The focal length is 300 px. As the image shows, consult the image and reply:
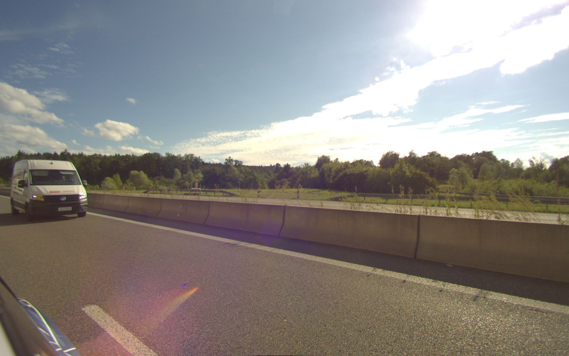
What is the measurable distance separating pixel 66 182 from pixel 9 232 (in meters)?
5.53

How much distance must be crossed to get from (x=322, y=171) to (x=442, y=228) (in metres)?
53.7

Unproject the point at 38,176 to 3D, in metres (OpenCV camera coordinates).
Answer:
(-11.19, -0.01, 13.69)

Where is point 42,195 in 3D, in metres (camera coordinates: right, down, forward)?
(-10.21, 0.76, 12.72)

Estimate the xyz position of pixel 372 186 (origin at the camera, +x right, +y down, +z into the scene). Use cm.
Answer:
(1283, 130, 4116)

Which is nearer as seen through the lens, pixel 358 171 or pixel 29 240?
pixel 29 240

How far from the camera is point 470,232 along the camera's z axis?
524cm

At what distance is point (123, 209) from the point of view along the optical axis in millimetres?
15249

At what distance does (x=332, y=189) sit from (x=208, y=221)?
47006 mm

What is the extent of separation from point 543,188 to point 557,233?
48.7 metres

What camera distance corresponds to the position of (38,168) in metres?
13.9

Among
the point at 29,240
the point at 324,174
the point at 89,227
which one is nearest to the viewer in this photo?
the point at 29,240

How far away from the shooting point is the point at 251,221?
8.92m

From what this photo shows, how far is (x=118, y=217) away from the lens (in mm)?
13232

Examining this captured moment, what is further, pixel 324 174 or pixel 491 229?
pixel 324 174

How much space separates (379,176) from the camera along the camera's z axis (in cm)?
4007

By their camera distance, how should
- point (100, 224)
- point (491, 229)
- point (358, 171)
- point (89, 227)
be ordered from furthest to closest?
point (358, 171), point (100, 224), point (89, 227), point (491, 229)

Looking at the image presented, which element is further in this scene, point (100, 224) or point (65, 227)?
point (100, 224)

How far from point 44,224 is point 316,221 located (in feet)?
33.7

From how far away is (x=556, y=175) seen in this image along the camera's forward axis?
68757mm

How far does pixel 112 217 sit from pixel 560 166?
93845mm

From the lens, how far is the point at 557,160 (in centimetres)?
7147

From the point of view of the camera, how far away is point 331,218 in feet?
23.3
